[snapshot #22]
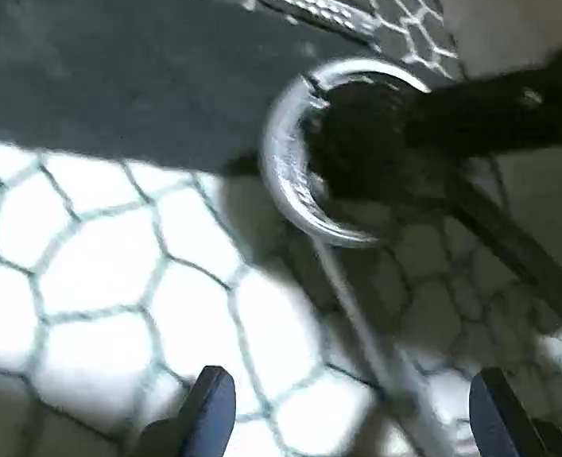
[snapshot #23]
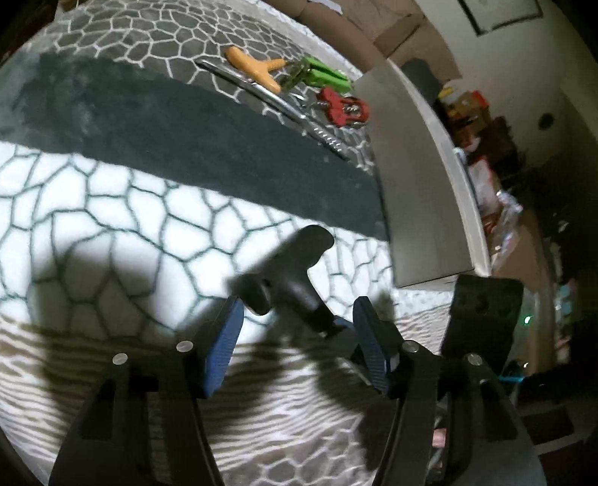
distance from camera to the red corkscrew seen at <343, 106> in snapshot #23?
About 284 mm.

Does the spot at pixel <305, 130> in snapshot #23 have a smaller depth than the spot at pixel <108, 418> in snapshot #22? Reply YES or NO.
NO.

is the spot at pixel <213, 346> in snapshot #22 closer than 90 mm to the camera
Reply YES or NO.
NO.

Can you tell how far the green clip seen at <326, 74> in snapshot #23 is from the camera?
About 267 mm.

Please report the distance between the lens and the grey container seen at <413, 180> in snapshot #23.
About 263 mm.

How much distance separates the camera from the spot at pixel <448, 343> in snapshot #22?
About 175 mm.

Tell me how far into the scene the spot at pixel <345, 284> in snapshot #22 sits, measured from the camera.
About 166 mm.

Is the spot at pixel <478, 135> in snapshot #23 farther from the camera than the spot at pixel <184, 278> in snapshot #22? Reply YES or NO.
YES.

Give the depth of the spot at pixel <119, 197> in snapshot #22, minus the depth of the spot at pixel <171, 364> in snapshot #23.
83 mm.

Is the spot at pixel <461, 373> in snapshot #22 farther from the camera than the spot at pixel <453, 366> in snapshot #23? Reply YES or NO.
YES.

